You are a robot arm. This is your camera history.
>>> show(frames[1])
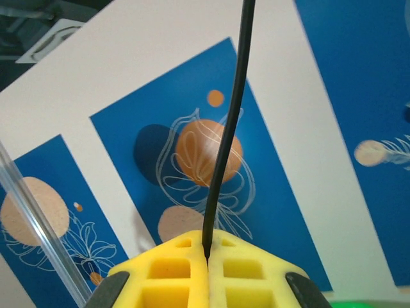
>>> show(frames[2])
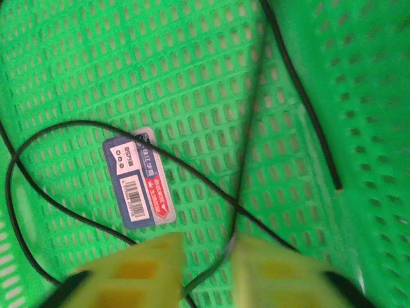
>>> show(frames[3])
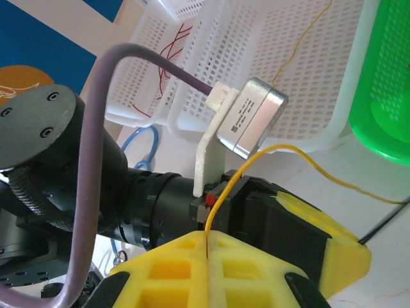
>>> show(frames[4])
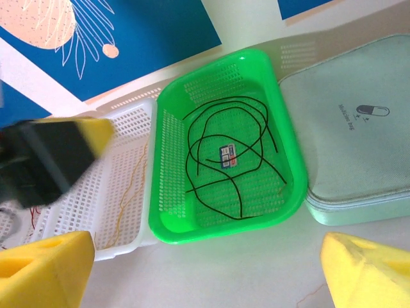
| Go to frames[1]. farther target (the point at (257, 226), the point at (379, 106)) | the point at (257, 226) |
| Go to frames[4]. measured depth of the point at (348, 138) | 34.6 centimetres |
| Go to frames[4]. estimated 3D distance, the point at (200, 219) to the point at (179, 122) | 24.1 centimetres |
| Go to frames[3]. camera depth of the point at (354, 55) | 23.7 centimetres |
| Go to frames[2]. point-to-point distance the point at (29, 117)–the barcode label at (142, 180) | 9.1 centimetres |
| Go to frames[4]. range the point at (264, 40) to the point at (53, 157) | 46.6 centimetres |
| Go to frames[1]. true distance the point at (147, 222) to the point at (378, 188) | 55.9 centimetres |
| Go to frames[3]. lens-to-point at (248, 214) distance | 14.7 centimetres |
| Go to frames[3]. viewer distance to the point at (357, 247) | 13.8 centimetres |
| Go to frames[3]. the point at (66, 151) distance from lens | 12.4 centimetres |
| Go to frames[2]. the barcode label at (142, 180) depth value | 14.3 centimetres |
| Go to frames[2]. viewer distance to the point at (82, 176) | 15.5 centimetres |
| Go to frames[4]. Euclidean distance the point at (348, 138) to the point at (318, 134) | 3.9 centimetres |
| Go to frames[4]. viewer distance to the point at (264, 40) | 51.1 centimetres |
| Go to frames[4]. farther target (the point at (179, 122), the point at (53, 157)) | the point at (179, 122) |
